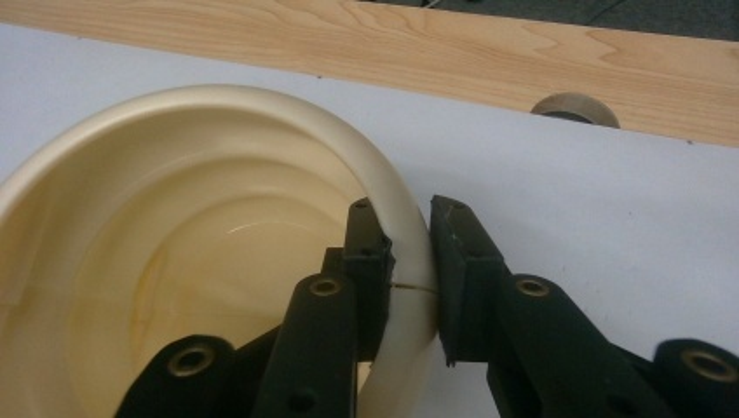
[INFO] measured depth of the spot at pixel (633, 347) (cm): 15.0
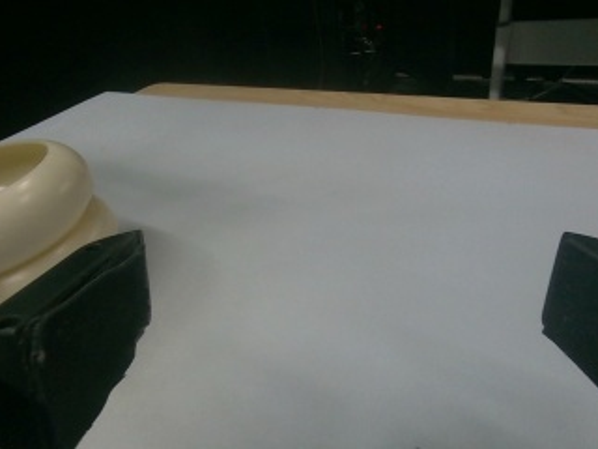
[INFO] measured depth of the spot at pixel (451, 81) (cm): 166.6
